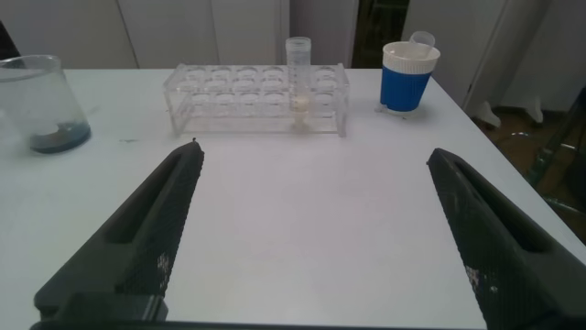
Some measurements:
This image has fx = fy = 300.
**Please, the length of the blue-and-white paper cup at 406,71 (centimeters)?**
Around 10.3 cm, longest side.

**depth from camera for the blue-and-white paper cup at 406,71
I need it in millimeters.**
Somewhere near 408 mm.

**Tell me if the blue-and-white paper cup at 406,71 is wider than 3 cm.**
Yes.

